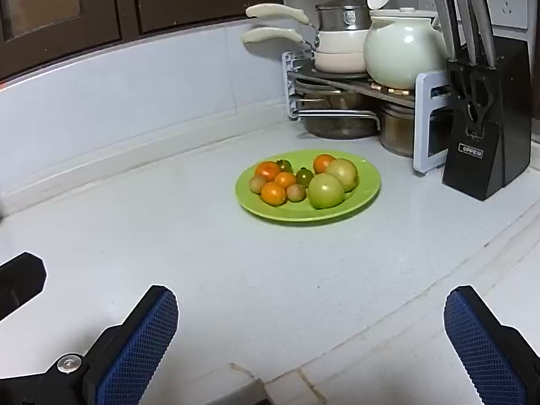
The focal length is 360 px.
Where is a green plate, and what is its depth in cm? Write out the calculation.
Location: (365, 180)
Edges: (235, 186), (380, 186)
Apparent span = 380 − 235 = 145 px
Real span ≈ 21.9 cm
Depth = focal length × real span ÷ apparent span = 360 × 21.9 ÷ 145 = 54.4 cm
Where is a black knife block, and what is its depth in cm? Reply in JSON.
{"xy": [482, 164], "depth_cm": 47.6}
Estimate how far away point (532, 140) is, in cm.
57.0
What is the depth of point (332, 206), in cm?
48.7
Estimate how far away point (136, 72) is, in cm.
64.0
